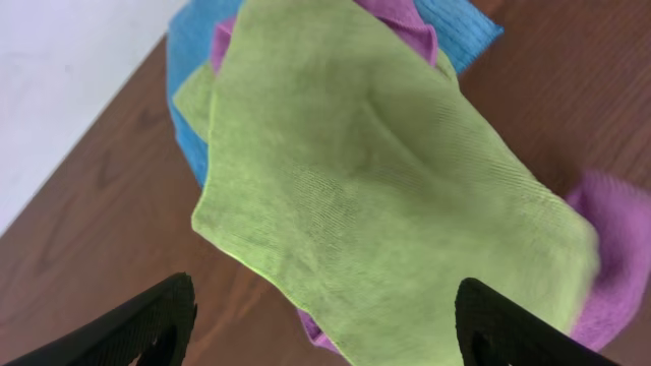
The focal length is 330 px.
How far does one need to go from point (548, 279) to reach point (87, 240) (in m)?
0.467

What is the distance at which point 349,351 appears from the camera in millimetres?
232

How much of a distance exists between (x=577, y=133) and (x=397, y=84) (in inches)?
5.18

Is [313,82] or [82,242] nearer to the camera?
[313,82]

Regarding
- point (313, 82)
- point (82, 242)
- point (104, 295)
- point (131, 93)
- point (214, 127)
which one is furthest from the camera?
point (131, 93)

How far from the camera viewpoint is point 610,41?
23.7cm

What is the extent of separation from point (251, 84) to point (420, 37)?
0.146 meters

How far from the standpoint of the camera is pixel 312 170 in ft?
0.849

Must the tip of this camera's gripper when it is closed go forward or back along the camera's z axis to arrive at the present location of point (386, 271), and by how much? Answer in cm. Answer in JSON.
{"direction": "forward", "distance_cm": 13.5}

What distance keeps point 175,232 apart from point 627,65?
0.411 metres

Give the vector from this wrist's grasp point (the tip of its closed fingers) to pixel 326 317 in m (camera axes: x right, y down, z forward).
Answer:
(0.003, 0.066, 0.148)

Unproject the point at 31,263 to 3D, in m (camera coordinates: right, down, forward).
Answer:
(-0.382, 0.108, 0.428)

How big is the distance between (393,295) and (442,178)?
0.088 m

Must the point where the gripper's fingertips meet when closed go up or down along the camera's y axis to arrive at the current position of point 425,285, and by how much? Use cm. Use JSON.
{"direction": "down", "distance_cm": 3.5}

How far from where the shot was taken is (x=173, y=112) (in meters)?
0.374

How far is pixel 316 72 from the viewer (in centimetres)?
26.5

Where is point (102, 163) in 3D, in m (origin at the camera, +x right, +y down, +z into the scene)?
(-0.284, -0.024, 0.421)

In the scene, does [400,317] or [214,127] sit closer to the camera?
[400,317]

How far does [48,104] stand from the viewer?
41.4 centimetres

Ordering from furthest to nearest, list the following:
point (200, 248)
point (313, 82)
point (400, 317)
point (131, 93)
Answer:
point (131, 93), point (200, 248), point (313, 82), point (400, 317)

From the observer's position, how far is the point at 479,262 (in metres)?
0.214

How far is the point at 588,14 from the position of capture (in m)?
0.247

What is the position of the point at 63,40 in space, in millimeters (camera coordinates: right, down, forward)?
(-304, -166, 383)

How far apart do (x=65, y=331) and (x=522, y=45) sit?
547 mm

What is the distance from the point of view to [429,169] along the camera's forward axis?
23.0cm

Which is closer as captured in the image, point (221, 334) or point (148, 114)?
point (221, 334)

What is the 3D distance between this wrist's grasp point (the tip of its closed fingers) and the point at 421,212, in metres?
0.151
